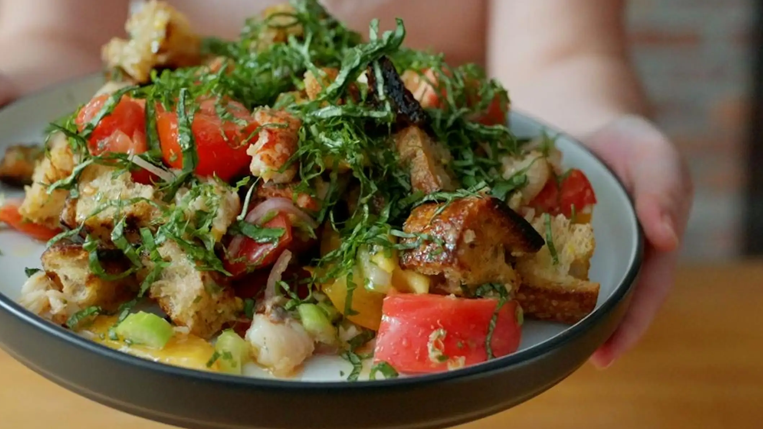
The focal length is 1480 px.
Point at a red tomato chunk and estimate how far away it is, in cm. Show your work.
Location: (443, 331)
Edge pixels: (375, 337), (518, 327)
Apparent span = √((518 - 375)² + (337 - 327)²) = 143 px
Actual span ≈ 5.3 cm
Depth = focal length · actual span / apparent span = 1480 · 5.3 / 143 = 54.9 cm
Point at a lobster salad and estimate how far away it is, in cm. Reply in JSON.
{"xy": [298, 202], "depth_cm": 58.6}
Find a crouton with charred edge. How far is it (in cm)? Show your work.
Location: (468, 242)
Edge pixels: (400, 252), (543, 242)
Apparent span = √((543 - 400)² + (252 - 242)²) = 143 px
Actual span ≈ 5.4 cm
Depth = focal length · actual span / apparent span = 1480 · 5.4 / 143 = 55.9 cm
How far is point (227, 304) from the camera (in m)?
0.572
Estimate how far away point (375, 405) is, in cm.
50.9
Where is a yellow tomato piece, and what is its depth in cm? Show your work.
Location: (167, 353)
Edge pixels: (78, 328), (215, 364)
Apparent span = √((215 - 78)² + (364 - 328)²) = 142 px
Actual span ≈ 5.2 cm
Depth = focal length · actual span / apparent span = 1480 · 5.2 / 142 = 54.2 cm
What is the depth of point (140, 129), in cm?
62.5
